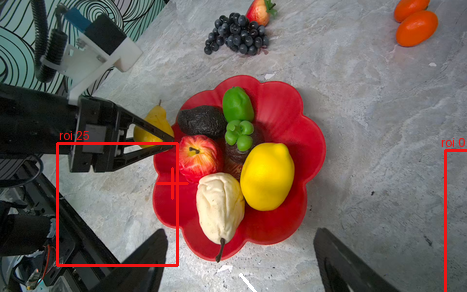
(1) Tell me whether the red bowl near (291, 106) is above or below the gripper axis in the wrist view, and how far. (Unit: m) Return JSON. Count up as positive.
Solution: {"up_m": 0.024}
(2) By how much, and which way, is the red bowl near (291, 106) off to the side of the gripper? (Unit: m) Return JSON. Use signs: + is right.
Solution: {"right_m": 0.078}
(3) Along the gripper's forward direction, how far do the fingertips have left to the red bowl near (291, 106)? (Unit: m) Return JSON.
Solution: {"answer_m": 0.178}
